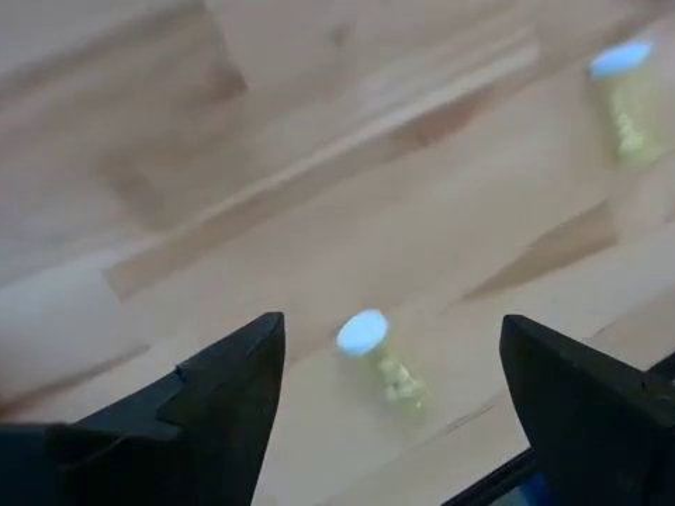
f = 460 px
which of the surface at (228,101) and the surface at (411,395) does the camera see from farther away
The surface at (411,395)

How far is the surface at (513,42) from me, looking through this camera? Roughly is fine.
Roughly 23 cm

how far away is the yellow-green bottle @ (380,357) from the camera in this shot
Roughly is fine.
Roughly 26 cm

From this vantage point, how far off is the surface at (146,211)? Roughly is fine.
Roughly 21 cm

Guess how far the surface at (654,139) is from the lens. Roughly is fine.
Roughly 27 cm

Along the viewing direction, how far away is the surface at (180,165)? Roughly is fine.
Roughly 21 cm

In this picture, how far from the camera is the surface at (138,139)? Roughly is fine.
Roughly 20 cm

